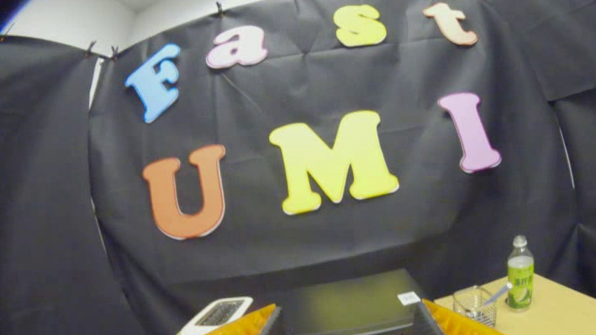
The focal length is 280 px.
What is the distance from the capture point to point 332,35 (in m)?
0.946

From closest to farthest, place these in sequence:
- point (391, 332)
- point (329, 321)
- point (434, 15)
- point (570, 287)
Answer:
1. point (391, 332)
2. point (329, 321)
3. point (570, 287)
4. point (434, 15)

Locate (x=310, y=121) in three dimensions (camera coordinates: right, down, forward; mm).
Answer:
(36, -168, 861)

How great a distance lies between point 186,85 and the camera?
96.8 cm

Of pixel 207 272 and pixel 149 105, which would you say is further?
pixel 149 105

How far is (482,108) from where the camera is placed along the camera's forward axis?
763 mm

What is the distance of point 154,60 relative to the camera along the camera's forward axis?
1028 mm

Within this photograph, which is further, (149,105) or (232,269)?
(149,105)

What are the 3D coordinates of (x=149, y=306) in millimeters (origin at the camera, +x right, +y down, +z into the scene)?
(-567, 523, 762)

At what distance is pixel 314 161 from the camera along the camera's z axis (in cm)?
81.4

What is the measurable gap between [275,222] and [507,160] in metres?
0.778

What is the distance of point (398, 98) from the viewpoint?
0.840 m

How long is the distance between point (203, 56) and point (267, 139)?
1.780ft

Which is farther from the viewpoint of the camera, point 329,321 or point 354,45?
point 354,45

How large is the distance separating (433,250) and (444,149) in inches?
13.96

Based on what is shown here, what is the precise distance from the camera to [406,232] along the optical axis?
70.2cm

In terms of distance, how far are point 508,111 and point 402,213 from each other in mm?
595

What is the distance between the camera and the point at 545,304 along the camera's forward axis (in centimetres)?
33.1

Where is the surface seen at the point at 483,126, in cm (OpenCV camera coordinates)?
(59.1, -18.0, 74.6)

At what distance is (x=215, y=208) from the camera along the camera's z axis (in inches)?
31.97

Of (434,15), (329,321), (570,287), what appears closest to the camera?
(329,321)

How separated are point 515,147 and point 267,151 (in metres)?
0.829

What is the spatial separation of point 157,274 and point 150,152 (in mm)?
486
